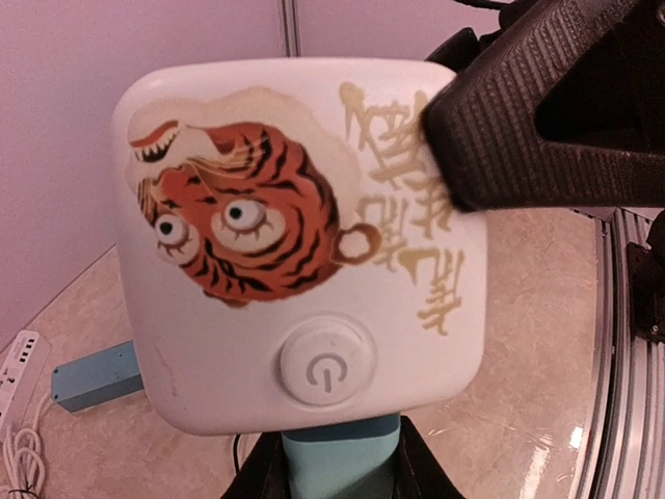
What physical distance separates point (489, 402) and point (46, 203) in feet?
2.02

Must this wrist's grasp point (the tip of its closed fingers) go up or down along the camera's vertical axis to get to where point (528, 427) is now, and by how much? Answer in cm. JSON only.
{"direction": "down", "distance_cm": 13.0}

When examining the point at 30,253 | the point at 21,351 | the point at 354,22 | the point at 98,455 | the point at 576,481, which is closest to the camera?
the point at 576,481

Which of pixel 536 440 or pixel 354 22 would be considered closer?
pixel 536 440

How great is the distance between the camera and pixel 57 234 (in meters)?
0.44

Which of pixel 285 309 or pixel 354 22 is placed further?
pixel 354 22

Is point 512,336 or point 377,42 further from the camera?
point 377,42

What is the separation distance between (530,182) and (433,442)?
333mm

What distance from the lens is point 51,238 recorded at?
43.0 cm

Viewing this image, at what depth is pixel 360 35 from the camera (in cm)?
64.8

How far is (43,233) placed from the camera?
41.5 cm

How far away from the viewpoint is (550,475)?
0.27 meters

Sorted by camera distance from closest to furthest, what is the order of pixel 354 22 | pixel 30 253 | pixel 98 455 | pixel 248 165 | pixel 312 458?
pixel 248 165, pixel 312 458, pixel 98 455, pixel 30 253, pixel 354 22

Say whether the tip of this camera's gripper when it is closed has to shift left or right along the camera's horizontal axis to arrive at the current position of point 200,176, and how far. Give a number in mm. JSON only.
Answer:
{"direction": "left", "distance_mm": 19}

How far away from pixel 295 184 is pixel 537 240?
0.56 meters

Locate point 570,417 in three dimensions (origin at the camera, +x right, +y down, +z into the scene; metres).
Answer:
(0.253, 0.178, 0.307)

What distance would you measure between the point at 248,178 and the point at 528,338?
43.3cm

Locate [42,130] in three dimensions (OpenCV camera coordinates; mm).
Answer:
(-392, -161, 367)

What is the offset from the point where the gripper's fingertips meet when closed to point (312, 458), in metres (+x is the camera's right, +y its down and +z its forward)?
(-0.006, -0.005, -0.023)

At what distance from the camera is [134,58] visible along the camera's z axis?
1.475 ft

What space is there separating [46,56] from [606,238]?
898 mm

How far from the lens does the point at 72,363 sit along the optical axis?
0.34 m

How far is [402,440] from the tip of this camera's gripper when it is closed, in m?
0.02

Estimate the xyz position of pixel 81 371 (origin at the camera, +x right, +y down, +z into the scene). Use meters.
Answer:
(-0.287, 0.138, 0.334)

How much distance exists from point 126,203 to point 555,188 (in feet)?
0.20

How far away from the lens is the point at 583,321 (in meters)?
0.39

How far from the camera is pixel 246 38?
24.75 inches
